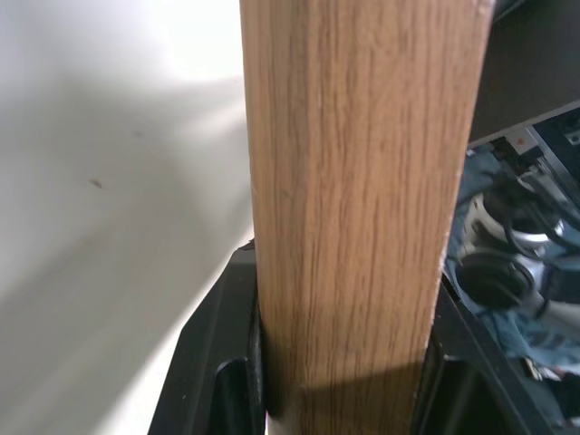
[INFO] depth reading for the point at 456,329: 6.4 cm
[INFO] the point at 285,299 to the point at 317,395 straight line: 2.0 cm
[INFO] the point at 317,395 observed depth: 6.4 cm
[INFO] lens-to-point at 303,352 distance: 6.2 cm
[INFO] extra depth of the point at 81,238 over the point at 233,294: 6.7 cm
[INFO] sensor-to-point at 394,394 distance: 6.4 cm
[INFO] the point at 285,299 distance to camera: 6.1 cm
